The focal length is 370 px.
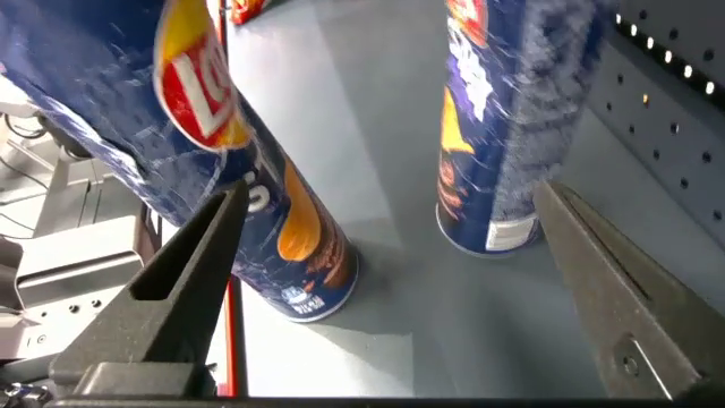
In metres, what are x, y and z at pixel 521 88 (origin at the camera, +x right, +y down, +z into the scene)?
(0.055, -0.039, 0.127)

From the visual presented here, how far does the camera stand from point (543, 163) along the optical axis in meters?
0.16

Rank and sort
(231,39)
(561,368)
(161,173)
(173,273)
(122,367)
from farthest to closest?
(231,39) → (561,368) → (161,173) → (173,273) → (122,367)

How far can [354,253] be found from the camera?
22.8cm

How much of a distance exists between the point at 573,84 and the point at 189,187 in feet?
0.46

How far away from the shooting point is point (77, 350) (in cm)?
6.8

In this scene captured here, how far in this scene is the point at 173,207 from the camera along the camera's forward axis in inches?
5.66

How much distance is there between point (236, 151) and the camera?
0.14 metres

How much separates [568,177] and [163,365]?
26.8 cm

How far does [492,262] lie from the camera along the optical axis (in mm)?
216

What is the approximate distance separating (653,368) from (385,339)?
5.61 inches

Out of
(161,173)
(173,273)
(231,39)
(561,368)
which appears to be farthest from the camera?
(231,39)

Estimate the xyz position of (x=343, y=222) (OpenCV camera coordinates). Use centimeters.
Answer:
(-1.1, 1.3, 24.6)

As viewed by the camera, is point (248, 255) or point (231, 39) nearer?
point (248, 255)

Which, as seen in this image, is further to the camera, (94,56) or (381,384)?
(381,384)

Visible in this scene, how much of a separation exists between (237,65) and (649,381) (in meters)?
0.38

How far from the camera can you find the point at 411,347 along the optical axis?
7.79 inches

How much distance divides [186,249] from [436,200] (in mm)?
177

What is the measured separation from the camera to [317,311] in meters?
0.21

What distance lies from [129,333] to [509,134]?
0.14m

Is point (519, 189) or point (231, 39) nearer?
point (519, 189)

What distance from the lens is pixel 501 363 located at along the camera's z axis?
0.615 ft

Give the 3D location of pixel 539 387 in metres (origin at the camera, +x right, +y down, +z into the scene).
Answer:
(0.087, 0.089, 0.180)
